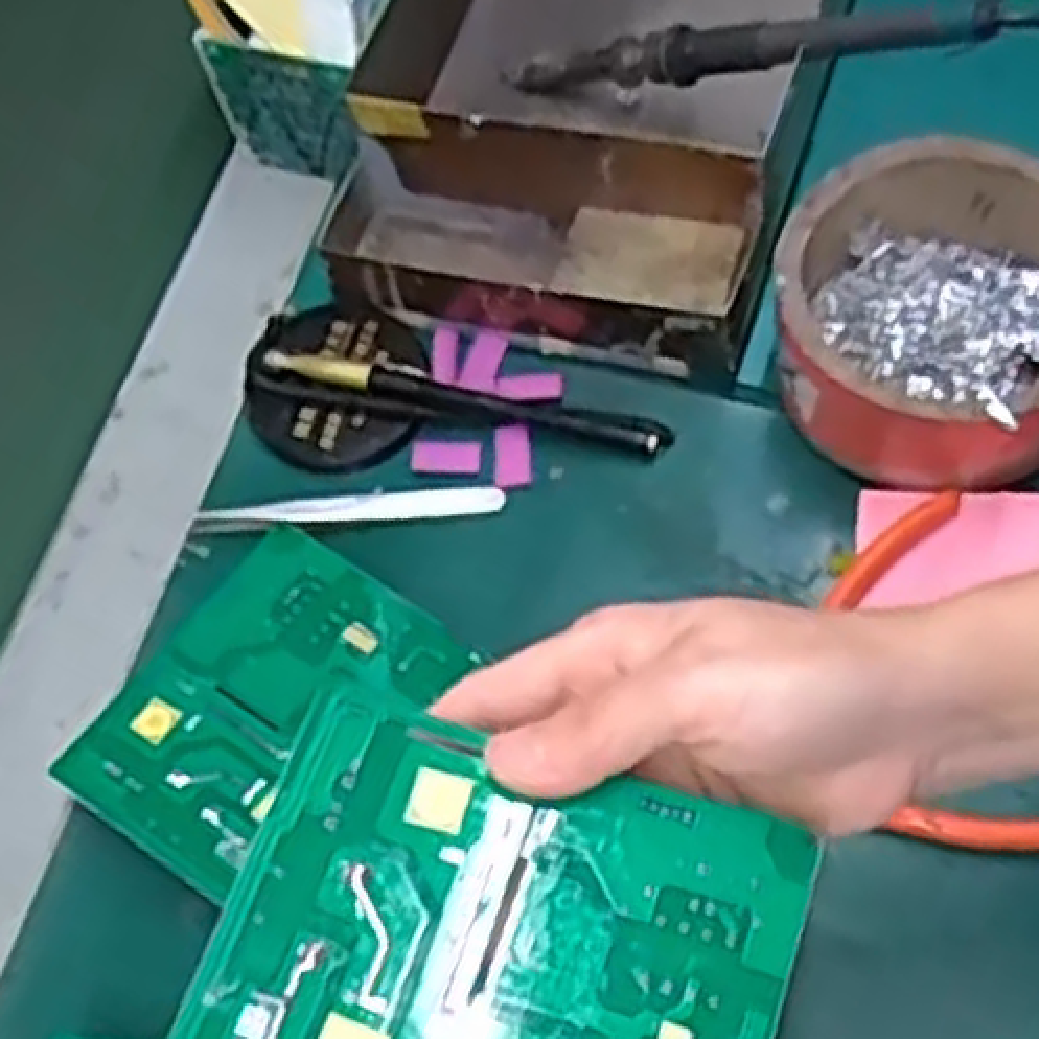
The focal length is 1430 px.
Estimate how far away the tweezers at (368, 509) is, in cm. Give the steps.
Edges: (194, 519), (505, 499)
Physical span across the line of sight ≈ 11.5 cm
Span in pixels = √((505 − 194)² + (519 − 499)²) = 312 px
Distance = focal length × physical span / span in pixels = 1430 × 11.5 / 312 = 52.7 cm
